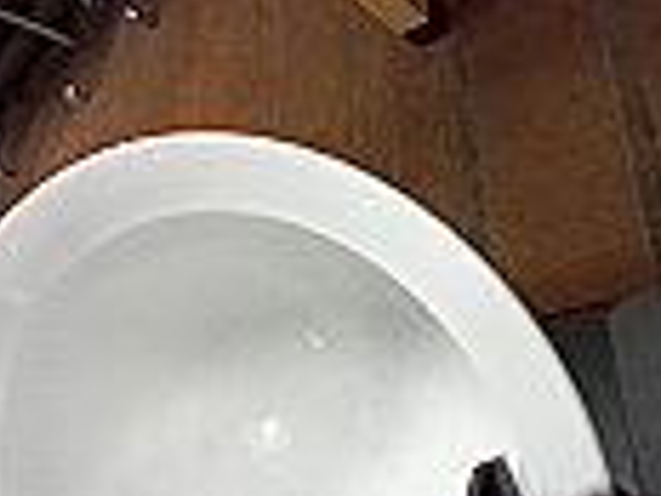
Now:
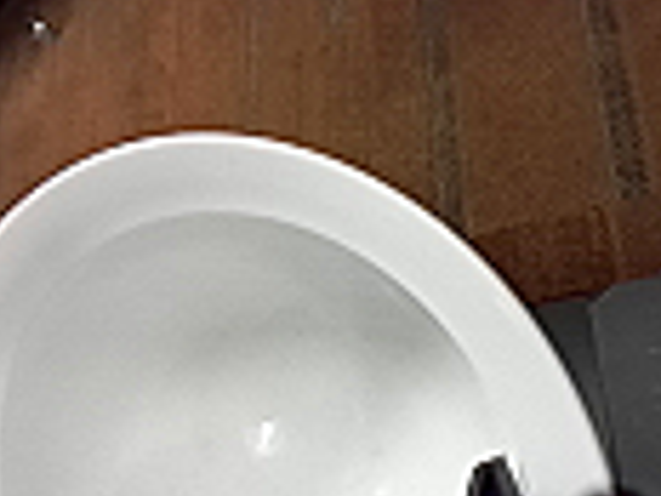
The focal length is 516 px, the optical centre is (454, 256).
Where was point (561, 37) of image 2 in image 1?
[595, 136]
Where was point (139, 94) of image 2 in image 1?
hidden
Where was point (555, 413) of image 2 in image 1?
moved
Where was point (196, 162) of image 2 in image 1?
moved
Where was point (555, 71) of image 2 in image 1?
[590, 172]
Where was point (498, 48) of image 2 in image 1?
[528, 143]
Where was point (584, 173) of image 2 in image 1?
[624, 286]
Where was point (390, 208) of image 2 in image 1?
moved
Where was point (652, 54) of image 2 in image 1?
out of view
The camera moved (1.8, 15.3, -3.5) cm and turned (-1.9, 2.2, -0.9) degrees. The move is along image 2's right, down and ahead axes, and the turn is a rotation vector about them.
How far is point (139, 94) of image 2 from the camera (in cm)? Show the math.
In image 1: hidden, so can't triangulate
Depth by eye ≈ 168.8 cm
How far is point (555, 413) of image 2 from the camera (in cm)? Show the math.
In image 1: it moved, so can't triangulate
Depth by eye ≈ 14.3 cm
